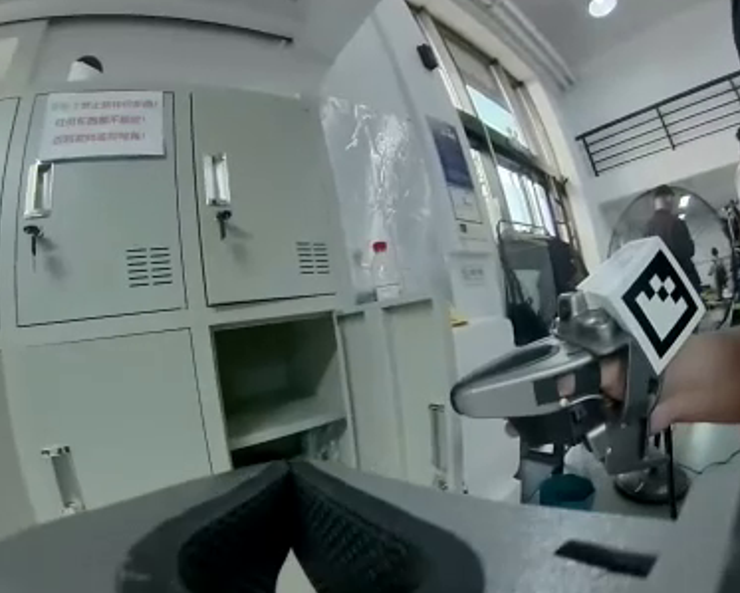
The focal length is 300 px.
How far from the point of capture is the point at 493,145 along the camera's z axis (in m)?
3.01

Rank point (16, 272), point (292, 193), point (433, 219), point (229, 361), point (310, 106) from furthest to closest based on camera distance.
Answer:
point (433, 219), point (229, 361), point (310, 106), point (292, 193), point (16, 272)

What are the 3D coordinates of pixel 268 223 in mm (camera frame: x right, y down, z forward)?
(-175, -134, 507)

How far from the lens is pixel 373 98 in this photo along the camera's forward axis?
147.9cm

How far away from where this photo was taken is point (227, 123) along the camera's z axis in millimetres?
484

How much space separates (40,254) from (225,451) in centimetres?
42.3

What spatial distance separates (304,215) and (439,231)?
524 millimetres

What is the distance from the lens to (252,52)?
1062 millimetres

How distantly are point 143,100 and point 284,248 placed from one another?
15.25 inches

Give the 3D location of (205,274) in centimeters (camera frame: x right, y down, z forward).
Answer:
(-25.3, -3.8, 41.8)

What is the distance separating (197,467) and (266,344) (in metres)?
0.51

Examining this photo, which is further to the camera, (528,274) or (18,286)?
(528,274)

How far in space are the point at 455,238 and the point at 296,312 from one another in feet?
4.38

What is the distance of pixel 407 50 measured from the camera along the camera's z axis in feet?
6.12

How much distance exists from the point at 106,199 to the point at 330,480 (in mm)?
507

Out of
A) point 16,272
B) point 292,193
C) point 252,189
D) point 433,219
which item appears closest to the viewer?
point 16,272

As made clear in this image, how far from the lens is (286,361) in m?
0.89

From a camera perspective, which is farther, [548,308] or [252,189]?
[548,308]

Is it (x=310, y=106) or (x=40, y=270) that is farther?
(x=310, y=106)

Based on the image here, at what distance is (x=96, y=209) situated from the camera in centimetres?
32.4

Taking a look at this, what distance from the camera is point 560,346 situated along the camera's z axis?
0.23 metres

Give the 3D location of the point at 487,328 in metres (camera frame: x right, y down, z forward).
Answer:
(0.311, 0.080, 0.804)

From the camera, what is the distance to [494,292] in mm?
1911
